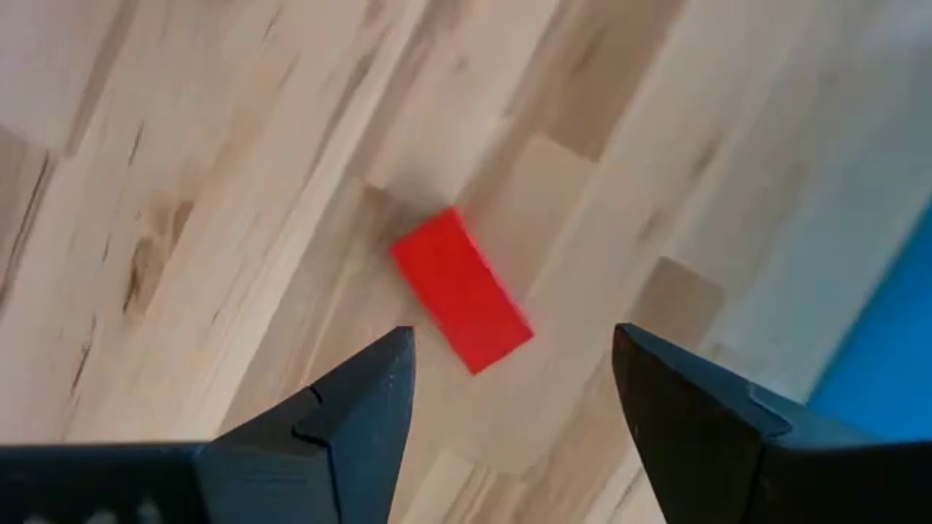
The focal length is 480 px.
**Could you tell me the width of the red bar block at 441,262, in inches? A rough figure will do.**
1

